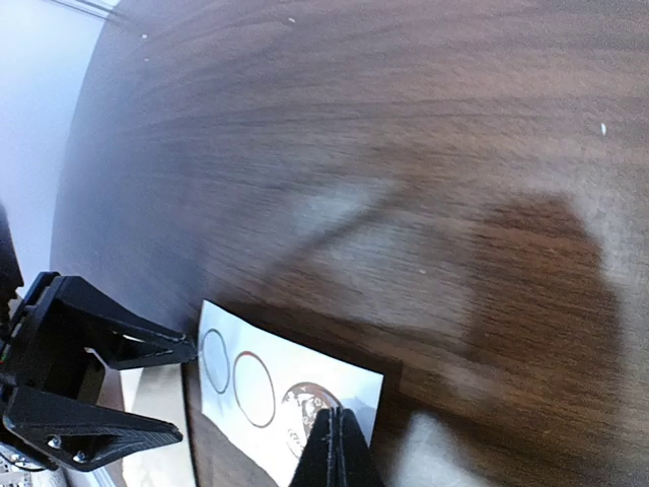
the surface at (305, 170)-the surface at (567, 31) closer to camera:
The surface at (567, 31)
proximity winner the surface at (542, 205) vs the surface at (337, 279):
The surface at (542, 205)
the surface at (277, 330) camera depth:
14.0 centimetres
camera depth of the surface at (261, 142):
15.5 centimetres
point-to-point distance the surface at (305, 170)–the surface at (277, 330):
6.7 centimetres
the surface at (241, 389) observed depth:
14.5 centimetres
